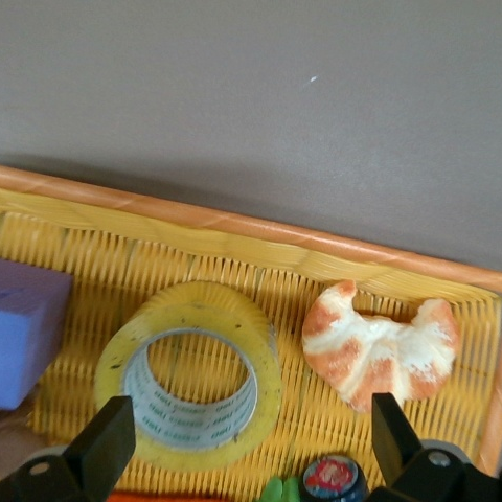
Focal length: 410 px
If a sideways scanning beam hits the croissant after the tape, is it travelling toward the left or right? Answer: right
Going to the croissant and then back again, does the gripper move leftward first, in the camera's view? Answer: no
